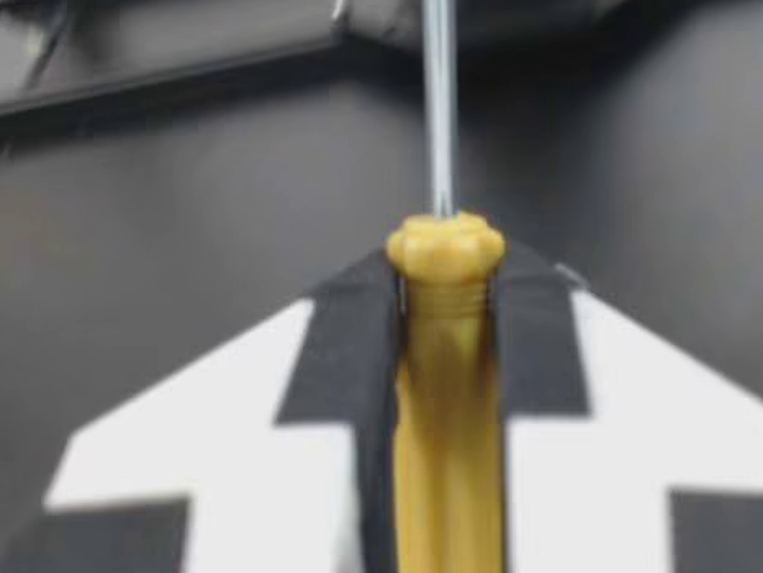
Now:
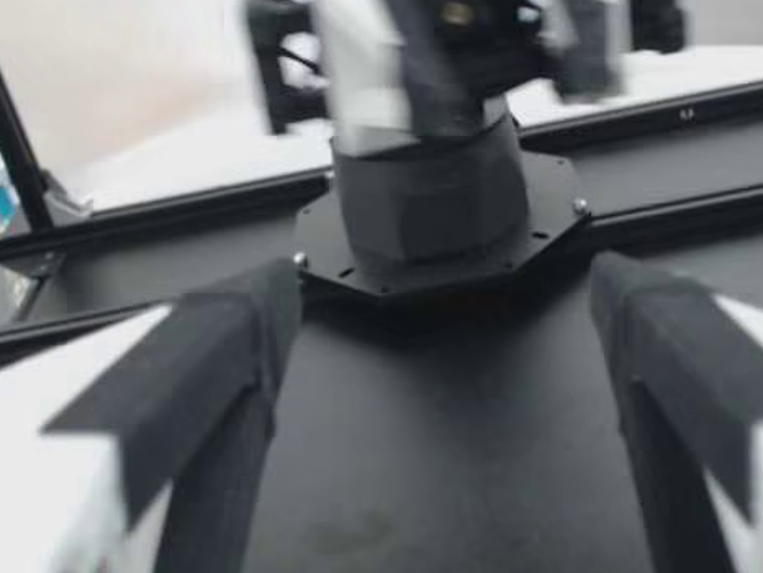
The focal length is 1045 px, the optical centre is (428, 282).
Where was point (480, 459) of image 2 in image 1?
[553, 242]
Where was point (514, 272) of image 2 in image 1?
[596, 24]
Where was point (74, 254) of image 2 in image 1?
[90, 6]
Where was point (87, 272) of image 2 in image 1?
[106, 28]
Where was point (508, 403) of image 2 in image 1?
[586, 176]
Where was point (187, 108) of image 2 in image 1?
out of view
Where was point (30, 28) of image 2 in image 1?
out of view
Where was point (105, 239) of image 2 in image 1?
out of view
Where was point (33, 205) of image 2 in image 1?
out of view
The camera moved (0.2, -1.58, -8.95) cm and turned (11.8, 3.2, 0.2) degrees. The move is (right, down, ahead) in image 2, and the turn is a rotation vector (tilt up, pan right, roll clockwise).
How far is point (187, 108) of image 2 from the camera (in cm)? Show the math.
In image 1: out of view, so can't triangulate
Depth by eye: about 88.6 cm
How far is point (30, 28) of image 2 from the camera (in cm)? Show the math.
In image 1: out of view, so can't triangulate
Depth by eye: about 81.6 cm
